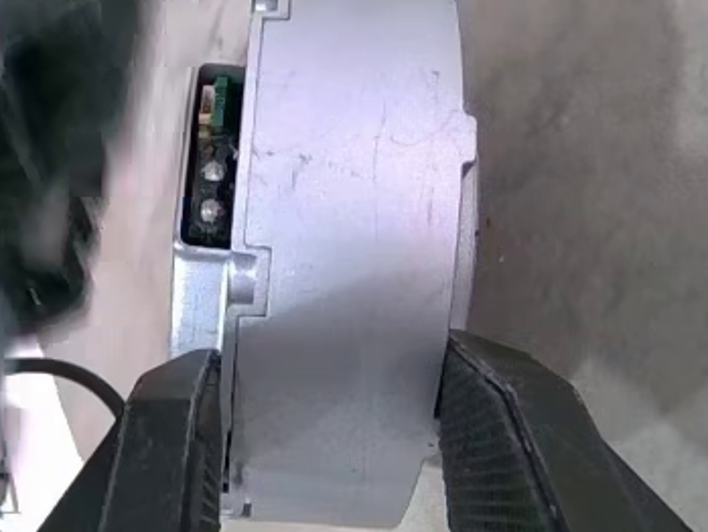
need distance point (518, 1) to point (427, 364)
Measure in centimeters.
7.9 cm.
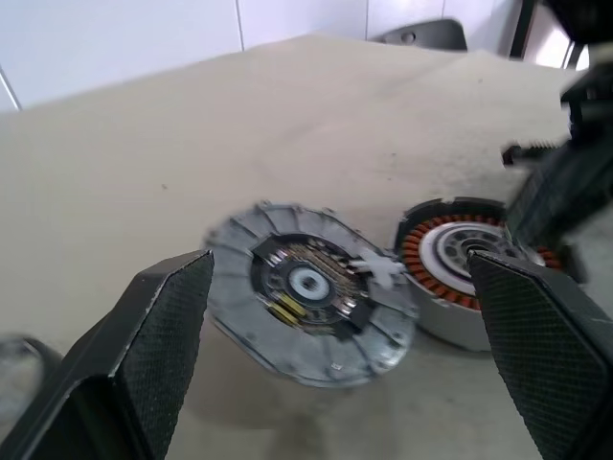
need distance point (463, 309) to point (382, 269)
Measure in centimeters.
3.5 cm.
